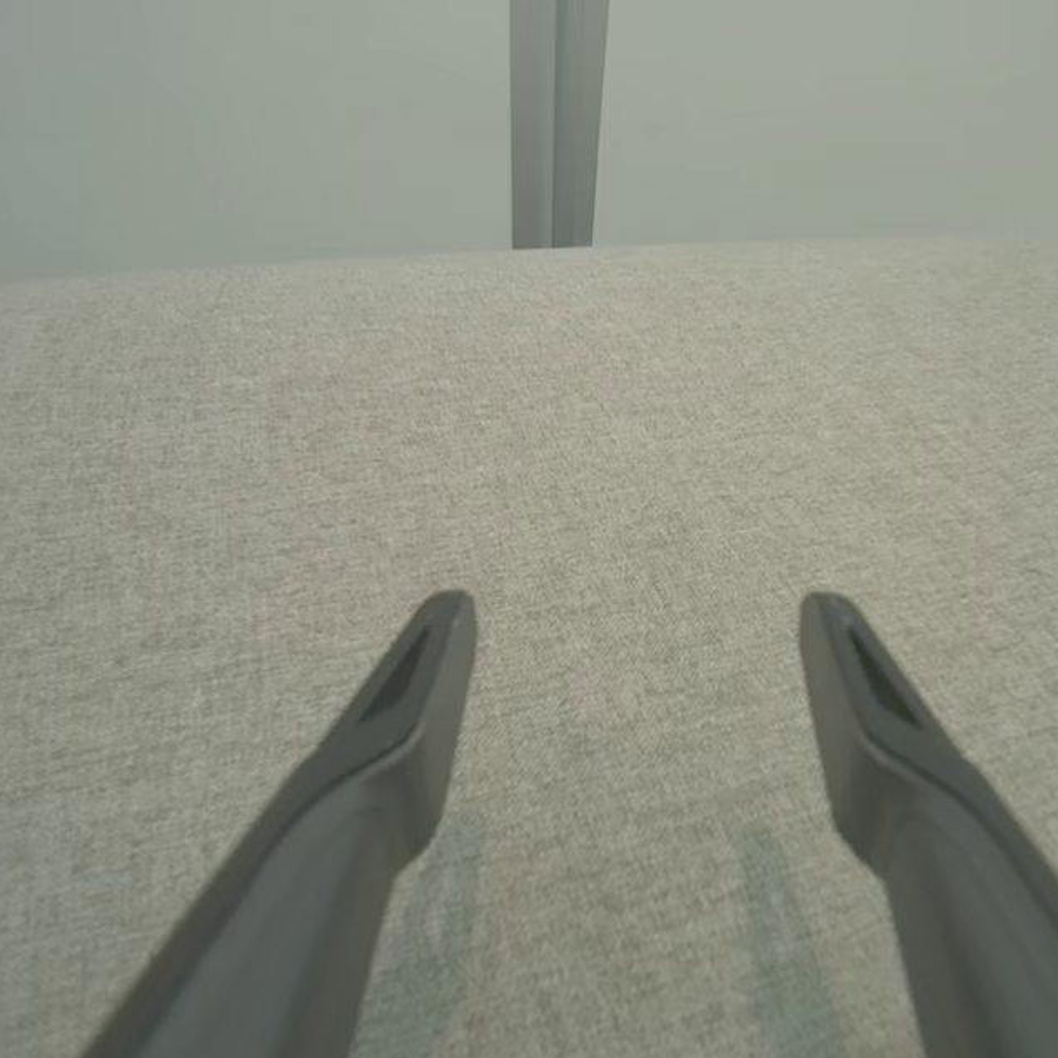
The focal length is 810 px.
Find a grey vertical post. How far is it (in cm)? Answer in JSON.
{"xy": [558, 119], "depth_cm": 59.2}
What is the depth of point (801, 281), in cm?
31.5
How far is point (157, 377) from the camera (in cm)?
21.9
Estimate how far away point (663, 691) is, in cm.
15.1
